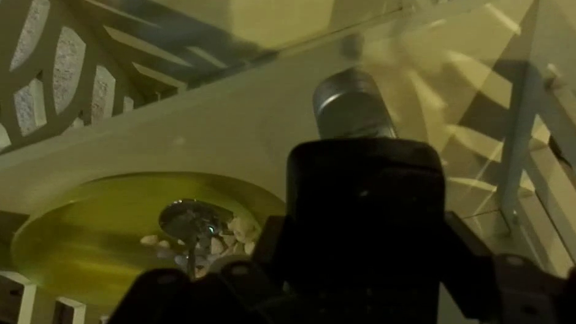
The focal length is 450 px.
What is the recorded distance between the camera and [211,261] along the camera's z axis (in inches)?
14.22

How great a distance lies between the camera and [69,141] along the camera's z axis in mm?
259

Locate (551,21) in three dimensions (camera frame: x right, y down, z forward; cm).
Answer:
(12.5, -6.6, 22.0)

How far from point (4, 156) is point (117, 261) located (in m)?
0.129

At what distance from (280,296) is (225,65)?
54.8cm

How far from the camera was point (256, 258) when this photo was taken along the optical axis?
12.7cm

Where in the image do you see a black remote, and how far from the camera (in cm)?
(363, 188), 14.4 cm

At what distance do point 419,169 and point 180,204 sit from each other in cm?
19.4

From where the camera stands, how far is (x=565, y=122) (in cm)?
23.5

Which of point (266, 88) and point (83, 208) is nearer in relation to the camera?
point (266, 88)

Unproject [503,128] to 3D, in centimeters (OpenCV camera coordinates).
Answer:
(14.2, -2.2, 30.1)

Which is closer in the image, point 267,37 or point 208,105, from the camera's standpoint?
point 208,105

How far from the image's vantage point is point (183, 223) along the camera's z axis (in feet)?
1.035

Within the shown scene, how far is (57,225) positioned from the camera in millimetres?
305

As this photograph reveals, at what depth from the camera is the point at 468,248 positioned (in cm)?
13.6

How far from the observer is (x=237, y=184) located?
0.305 meters

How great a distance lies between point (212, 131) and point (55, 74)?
0.956ft

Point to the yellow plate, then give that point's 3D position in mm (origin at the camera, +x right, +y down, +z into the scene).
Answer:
(85, 236), at (-149, 55, 325)

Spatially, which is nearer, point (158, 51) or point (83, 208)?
point (83, 208)
